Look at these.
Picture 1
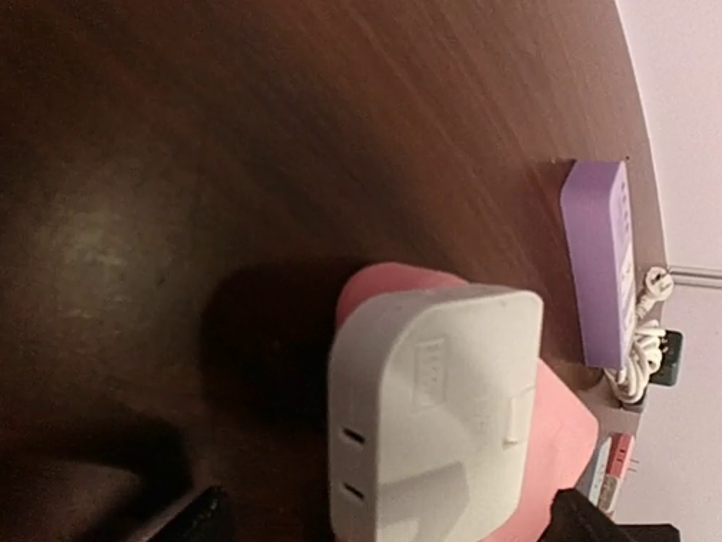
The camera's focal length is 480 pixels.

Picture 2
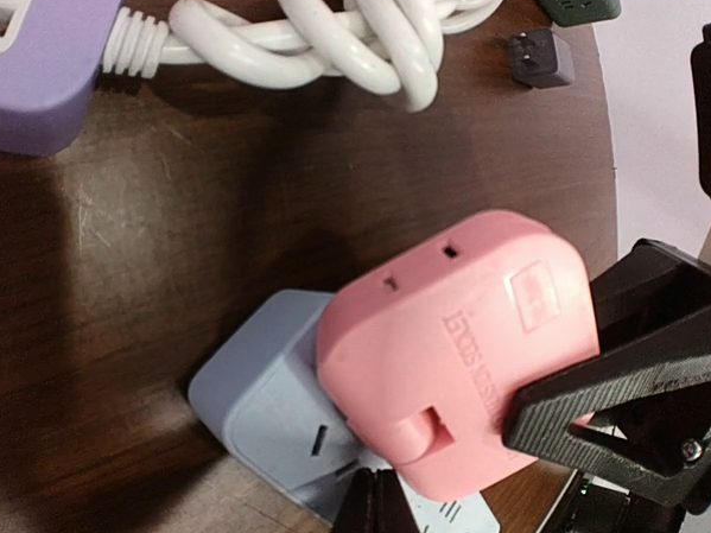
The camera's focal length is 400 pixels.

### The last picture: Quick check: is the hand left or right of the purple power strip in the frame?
right

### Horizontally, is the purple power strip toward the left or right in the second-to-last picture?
right

